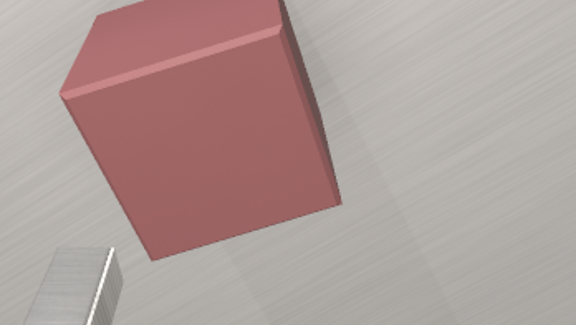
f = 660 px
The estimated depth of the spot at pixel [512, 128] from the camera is 23.6 centimeters.
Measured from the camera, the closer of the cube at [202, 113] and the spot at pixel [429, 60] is the cube at [202, 113].
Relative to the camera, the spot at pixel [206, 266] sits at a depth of 26.0 centimeters.
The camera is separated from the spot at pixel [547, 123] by 23.6 centimeters.
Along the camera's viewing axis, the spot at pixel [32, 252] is 25.0 centimeters out.
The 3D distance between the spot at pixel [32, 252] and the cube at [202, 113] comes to 12.2 centimeters.
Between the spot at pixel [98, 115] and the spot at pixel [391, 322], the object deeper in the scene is the spot at pixel [391, 322].
